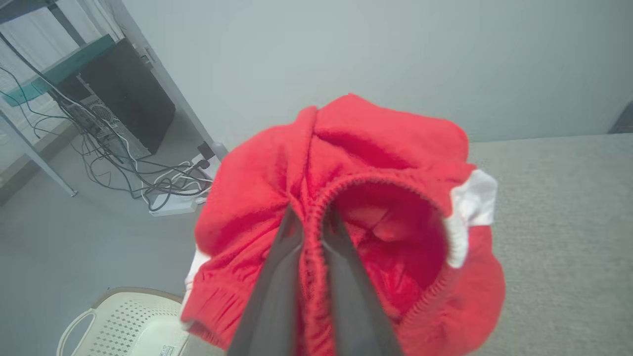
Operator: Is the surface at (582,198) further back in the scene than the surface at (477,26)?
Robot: no
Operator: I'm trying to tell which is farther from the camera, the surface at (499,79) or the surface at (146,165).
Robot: the surface at (146,165)
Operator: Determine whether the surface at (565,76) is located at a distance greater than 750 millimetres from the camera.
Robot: no
